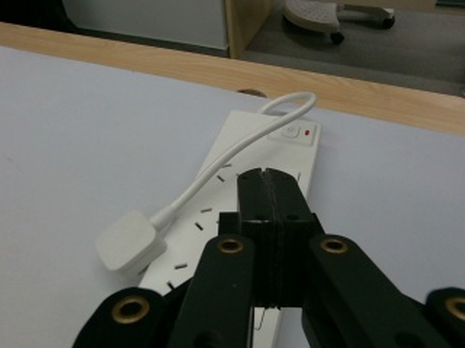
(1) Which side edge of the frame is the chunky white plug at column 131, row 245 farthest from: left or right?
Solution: Right.
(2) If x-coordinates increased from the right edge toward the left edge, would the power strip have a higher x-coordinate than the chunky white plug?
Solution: No.
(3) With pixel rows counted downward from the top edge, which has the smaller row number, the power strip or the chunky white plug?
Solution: The power strip.
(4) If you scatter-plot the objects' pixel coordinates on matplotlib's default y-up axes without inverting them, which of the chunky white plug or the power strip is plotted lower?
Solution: The power strip.
